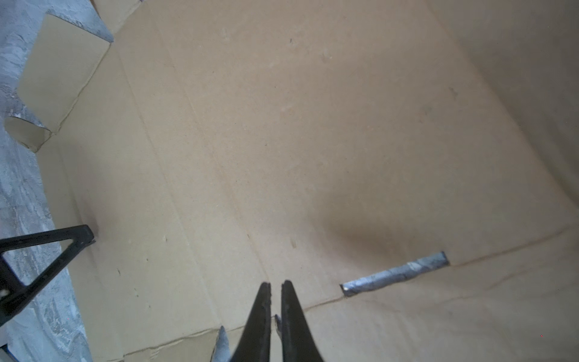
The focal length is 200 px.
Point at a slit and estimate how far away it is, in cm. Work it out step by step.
Location: (394, 274)
Endpoints: (343, 292), (447, 258)
Apparent size = sqrt((447 - 343)^2 + (292 - 258)^2) = 109 px
Physical size ≈ 5.8 cm
Distance = focal length * physical size / apparent size = 200 * 5.8 / 109 = 10.6 cm
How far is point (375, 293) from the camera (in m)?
0.118
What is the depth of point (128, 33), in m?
0.200
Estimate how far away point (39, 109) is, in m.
0.289
